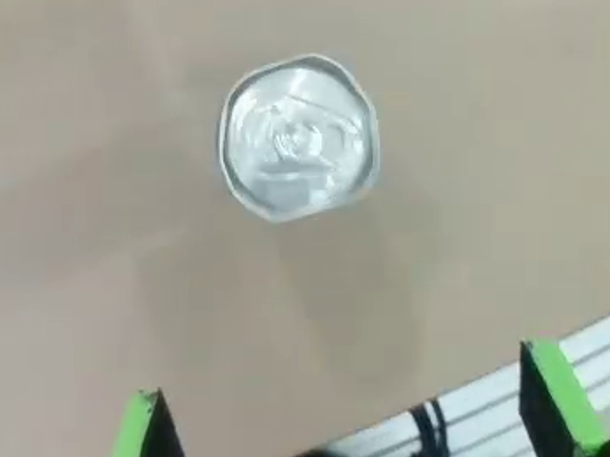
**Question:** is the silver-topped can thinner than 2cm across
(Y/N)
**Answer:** N.

